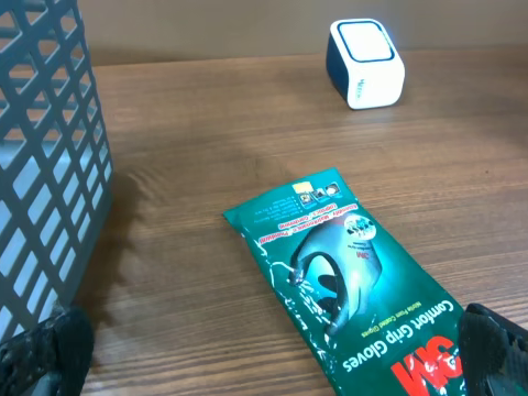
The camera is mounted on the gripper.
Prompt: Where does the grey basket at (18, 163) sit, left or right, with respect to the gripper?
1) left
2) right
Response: 1

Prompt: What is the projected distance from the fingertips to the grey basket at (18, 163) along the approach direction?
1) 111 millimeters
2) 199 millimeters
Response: 1

